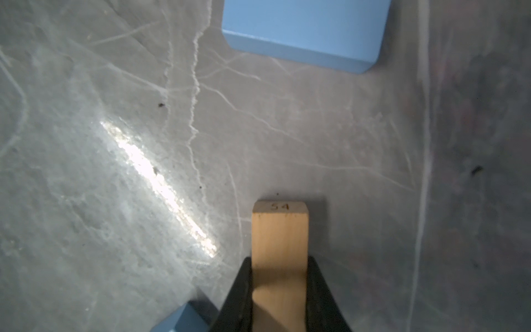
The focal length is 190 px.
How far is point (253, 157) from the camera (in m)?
0.088
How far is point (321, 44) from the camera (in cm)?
6.7
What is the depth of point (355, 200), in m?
0.090
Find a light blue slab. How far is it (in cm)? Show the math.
Position in the image: (304, 31)
Edges: (224, 36), (383, 36)
Size in pixels = 383 - 224 = 159 px
Actual size ≈ 5.8 cm
Distance = focal length · actual size / size in pixels = 190 · 5.8 / 159 = 6.9 cm
